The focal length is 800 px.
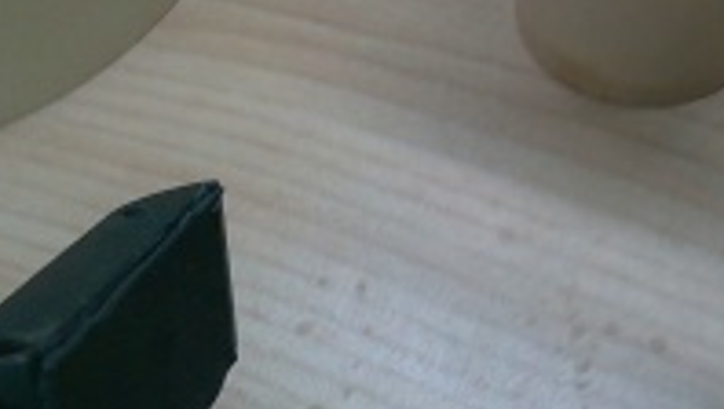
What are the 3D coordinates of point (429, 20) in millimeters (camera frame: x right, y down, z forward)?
(15, -41, 175)

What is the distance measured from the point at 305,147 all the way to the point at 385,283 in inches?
1.35

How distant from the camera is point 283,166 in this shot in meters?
0.163

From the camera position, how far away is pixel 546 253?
145mm

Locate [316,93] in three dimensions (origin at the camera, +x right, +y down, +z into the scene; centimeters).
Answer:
(-0.9, -2.4, 17.0)

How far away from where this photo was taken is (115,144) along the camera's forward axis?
0.172 m

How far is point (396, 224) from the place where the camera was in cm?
15.3

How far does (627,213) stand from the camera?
146 mm

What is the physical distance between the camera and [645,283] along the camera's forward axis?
139mm

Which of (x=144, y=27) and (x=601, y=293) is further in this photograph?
(x=144, y=27)

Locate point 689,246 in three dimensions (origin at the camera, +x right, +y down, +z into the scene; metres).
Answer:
(0.061, 0.008, 0.141)

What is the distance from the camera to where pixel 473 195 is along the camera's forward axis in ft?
0.502

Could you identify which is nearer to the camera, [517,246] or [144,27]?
[517,246]

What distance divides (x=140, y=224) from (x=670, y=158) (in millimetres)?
105

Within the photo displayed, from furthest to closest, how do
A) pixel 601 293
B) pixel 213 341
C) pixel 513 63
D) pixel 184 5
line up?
pixel 184 5, pixel 513 63, pixel 601 293, pixel 213 341

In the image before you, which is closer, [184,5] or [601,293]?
[601,293]

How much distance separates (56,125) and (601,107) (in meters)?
0.113

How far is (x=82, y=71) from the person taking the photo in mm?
179

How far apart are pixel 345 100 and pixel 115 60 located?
53mm

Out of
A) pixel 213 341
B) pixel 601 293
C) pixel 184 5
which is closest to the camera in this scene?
pixel 213 341

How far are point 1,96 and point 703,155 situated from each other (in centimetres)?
14.2

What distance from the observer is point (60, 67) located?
0.575ft

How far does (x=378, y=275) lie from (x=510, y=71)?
0.172 feet
